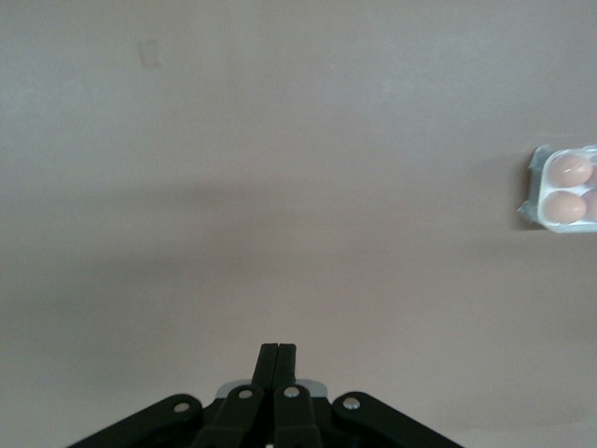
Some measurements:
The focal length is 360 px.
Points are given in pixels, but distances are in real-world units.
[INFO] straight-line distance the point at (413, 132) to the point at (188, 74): 284 millimeters
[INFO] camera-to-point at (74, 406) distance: 561 millimeters
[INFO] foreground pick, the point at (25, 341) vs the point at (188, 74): the point at (188, 74)
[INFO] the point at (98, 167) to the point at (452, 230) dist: 474 millimeters
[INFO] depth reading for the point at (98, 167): 458 millimeters
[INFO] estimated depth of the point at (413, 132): 455 millimeters
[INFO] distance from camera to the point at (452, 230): 493 millimeters
